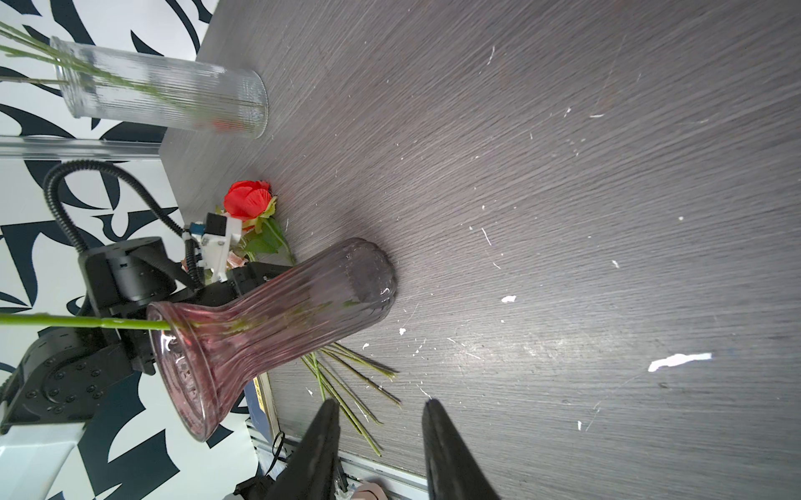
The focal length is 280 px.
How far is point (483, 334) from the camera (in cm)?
27.9
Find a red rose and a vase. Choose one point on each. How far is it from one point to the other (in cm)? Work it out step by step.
Red rose: pixel (248, 196), depth ≈ 43.6 cm
Vase: pixel (332, 296), depth ≈ 26.5 cm
Gap in the image plane ≈ 20.0 cm
Depth gap = 43.6 - 26.5 = 17.1 cm
Straight-line distance = √(gap in the image plane² + depth gap²) = √(20.0² + 17.1²) = 26.3 cm
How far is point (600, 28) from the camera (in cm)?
18.1
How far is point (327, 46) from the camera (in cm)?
32.0
